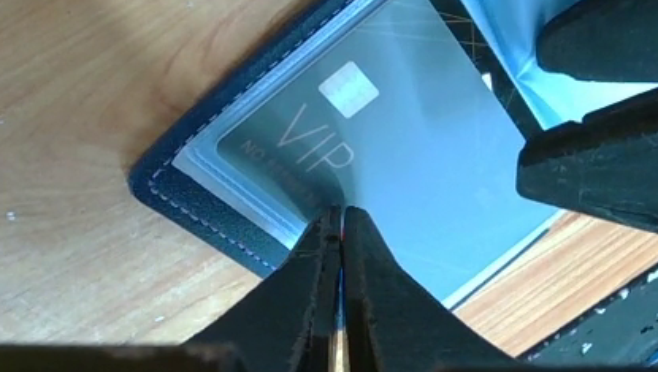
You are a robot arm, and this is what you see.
How far would I have to move to get from point (305, 304) to the card at (405, 141) in a straight line?
=> 65mm
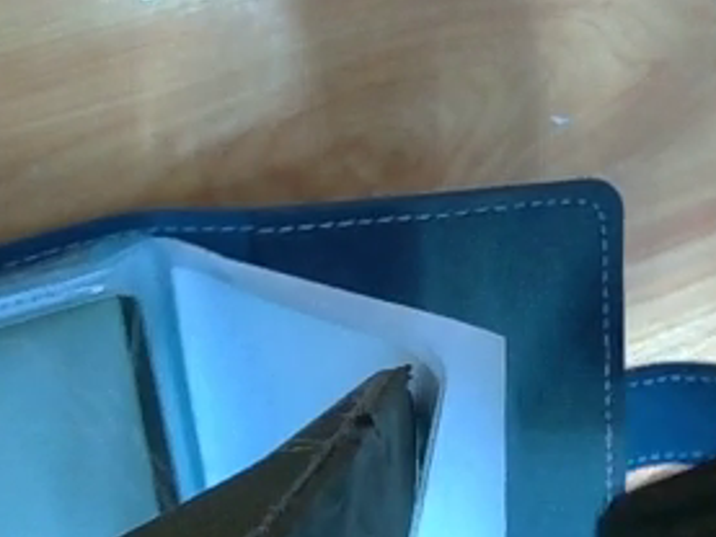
How far would I have to move to get from the navy cover at (562, 383) to point (241, 512) in a straight line?
=> 103mm
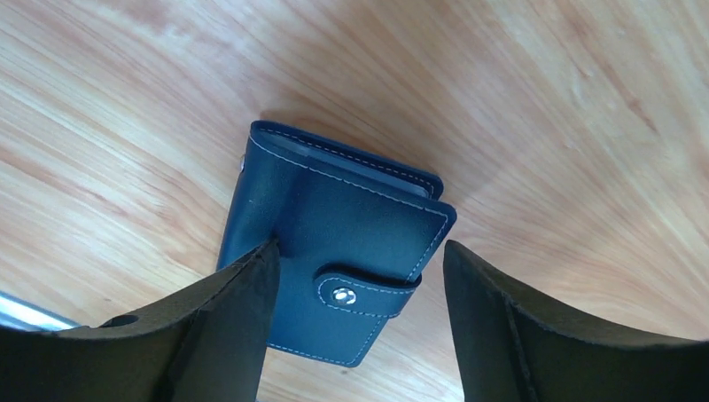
How far would I have to move to get from point (561, 277) to the counter at (558, 117) in a straight line?
=> 84mm
